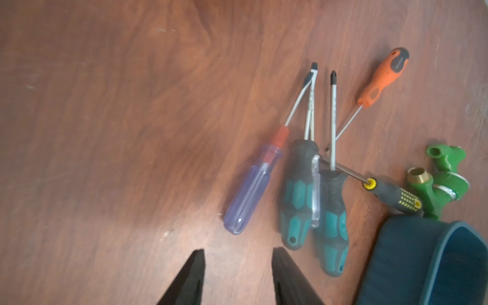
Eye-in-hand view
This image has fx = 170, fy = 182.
the depth at the screwdrivers near (298, 192)? In millimetres, please. Leave out the unit. 164
do i go right to grab the screwdrivers near (298, 192)? Write 1 for yes and 0 for no. 1
